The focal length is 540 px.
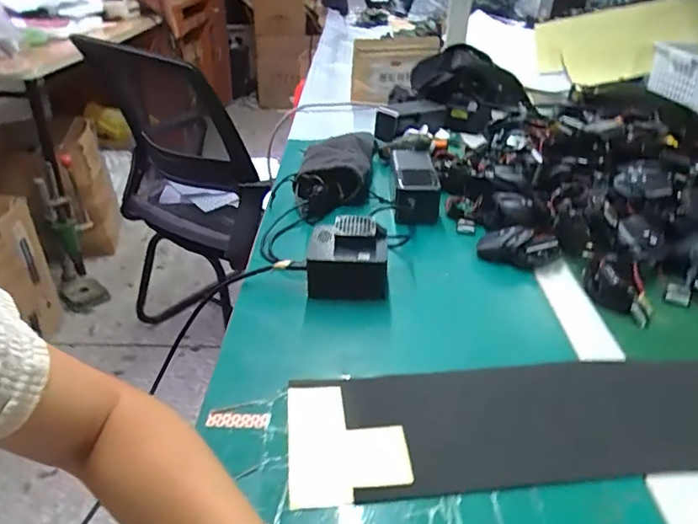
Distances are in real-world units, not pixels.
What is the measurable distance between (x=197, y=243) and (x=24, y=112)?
1002 mm

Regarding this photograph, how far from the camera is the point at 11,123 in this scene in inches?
70.60

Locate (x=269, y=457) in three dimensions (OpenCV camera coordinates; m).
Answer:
(-0.055, 0.133, 0.365)

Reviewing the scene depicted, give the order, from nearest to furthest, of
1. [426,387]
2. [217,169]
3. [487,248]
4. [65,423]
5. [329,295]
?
[65,423]
[426,387]
[329,295]
[487,248]
[217,169]

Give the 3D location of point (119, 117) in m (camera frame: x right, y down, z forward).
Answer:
(-0.954, -0.600, 2.223)

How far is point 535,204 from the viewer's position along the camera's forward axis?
2.029 ft

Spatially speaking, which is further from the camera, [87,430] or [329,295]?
[329,295]

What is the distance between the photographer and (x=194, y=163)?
1.24 metres

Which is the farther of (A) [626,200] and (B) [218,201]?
(B) [218,201]

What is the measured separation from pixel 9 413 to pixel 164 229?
1103 mm

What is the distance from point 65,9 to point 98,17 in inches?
4.30

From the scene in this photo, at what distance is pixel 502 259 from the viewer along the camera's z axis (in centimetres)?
57.2

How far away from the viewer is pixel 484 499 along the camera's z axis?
33.6cm

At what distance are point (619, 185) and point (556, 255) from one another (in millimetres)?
154

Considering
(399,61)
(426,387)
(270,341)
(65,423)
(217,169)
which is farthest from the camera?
(217,169)

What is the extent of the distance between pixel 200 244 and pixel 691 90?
3.470ft

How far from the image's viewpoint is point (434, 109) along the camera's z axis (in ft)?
3.04

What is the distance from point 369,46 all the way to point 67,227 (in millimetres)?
1076

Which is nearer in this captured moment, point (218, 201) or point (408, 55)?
point (408, 55)

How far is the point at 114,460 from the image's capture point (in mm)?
307

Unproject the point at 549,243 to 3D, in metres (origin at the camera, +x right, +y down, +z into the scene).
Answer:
(0.212, -0.020, 0.567)

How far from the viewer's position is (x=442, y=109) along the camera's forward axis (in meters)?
0.92

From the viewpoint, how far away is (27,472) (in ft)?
3.78
